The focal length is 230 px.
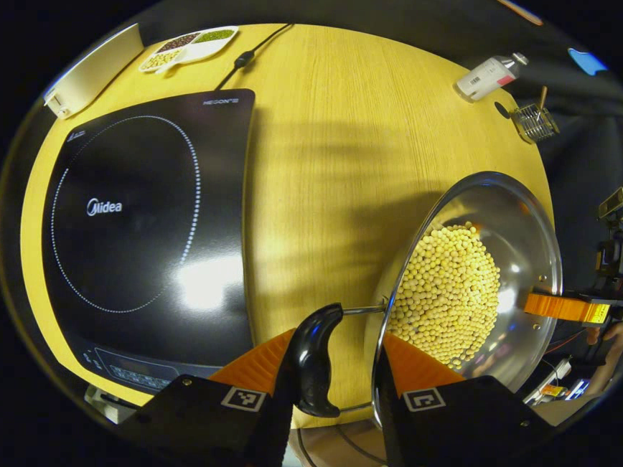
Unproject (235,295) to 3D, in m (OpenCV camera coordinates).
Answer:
(-0.055, 0.050, 0.154)

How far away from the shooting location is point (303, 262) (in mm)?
209

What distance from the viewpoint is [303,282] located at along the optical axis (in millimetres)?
207

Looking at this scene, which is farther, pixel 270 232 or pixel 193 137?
pixel 270 232

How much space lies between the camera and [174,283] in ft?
0.482

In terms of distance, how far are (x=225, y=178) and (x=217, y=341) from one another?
0.456 feet

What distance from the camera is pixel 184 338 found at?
142mm

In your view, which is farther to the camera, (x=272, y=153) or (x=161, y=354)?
(x=272, y=153)

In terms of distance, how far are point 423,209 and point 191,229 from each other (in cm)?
22.8

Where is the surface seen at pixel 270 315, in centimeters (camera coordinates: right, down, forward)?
(-3.9, 8.6, 19.8)

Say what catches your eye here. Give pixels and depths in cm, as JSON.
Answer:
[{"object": "glossy black induction cooktop", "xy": [142, 219], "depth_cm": 14.7}, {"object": "curved black side handle", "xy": [313, 359], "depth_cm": 9.9}, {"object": "pale wooden table", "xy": [336, 155], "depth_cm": 22.7}]

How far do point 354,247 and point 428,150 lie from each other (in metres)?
0.171

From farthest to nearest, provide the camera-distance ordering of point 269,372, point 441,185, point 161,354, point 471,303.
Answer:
point 441,185 → point 471,303 → point 161,354 → point 269,372

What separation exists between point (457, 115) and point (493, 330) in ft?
1.154

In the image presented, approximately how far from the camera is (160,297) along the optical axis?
0.471 feet

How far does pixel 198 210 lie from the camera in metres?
0.156

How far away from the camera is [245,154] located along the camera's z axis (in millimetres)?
167

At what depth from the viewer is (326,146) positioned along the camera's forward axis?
227 millimetres
